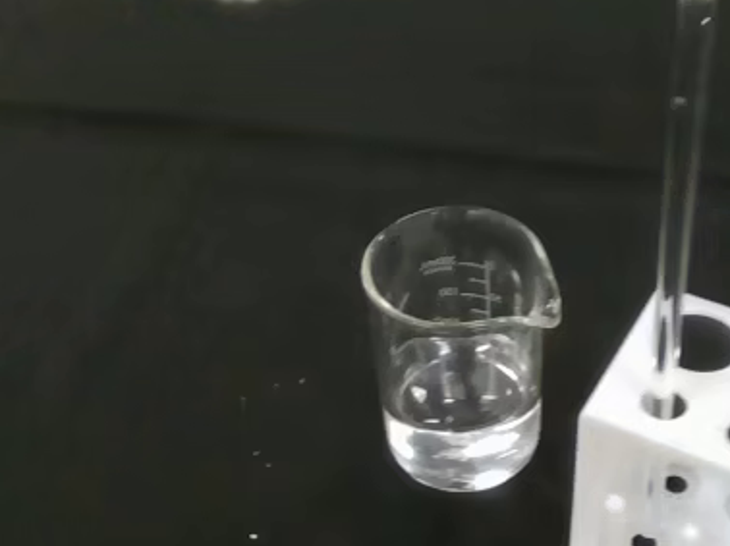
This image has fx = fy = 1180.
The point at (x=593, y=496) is 1.7 inches above the work surface.
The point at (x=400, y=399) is 1.9 inches above the work surface.
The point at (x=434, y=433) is 1.4 inches above the work surface.
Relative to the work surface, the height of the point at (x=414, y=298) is 2.4 inches.
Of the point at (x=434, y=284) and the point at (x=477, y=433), the point at (x=477, y=433) is lower.
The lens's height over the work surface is 15.2 inches.
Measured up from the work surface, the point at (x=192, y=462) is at 0.0 inches.
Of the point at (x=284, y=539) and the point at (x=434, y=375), the point at (x=284, y=539) is lower.
